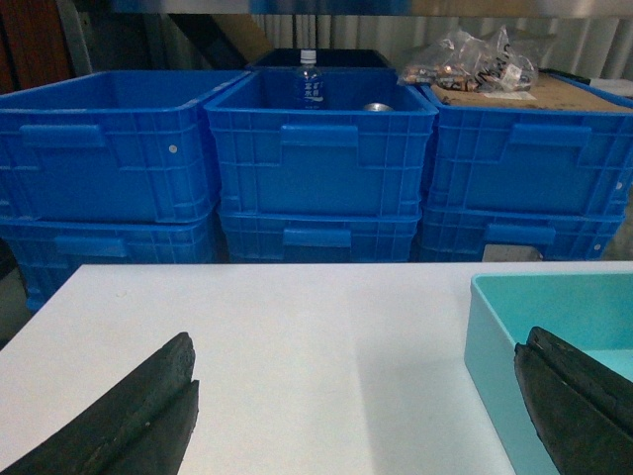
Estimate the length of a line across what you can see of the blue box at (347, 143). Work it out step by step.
Physical size ≈ 28.8 cm
Edge pixels: (216, 142), (425, 144)
Size in pixels = √((425 - 216)² + (144 - 142)²) = 209 px
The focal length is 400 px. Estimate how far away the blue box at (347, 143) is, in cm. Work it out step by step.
Depth = focal length × physical size / size in pixels = 400 × 28.8 / 209 = 55.1 cm
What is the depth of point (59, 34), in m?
0.84
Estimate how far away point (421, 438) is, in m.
0.35
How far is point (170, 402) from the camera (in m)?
0.09
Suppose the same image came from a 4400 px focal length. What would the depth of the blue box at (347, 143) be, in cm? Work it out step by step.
Depth = focal length × physical size / size in pixels = 4400 × 28.8 / 209 = 606.3 cm
